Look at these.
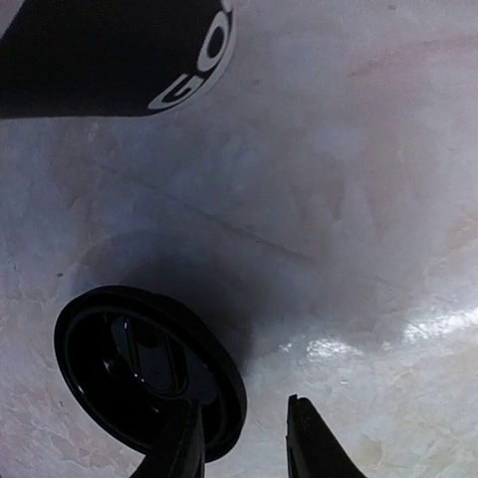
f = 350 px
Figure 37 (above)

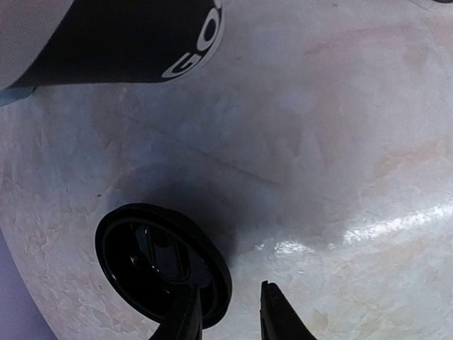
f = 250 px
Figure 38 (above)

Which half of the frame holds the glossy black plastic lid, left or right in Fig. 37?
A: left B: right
A

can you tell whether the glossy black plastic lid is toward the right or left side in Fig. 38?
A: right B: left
B

